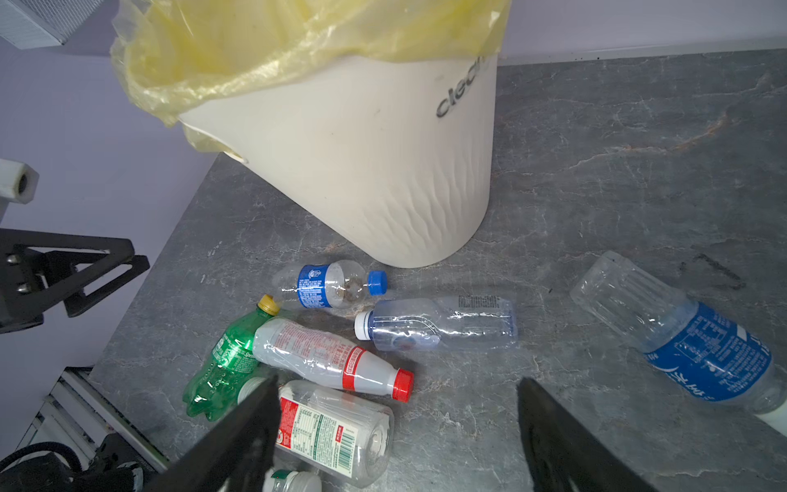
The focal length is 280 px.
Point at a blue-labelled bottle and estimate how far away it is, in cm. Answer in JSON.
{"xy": [692, 344], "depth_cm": 21.7}
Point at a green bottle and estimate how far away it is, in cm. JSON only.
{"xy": [211, 390], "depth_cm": 35.9}
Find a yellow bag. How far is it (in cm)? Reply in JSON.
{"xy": [195, 52], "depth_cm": 22.8}
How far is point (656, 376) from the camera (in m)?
0.26
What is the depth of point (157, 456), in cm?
40.1
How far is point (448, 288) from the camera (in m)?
0.36
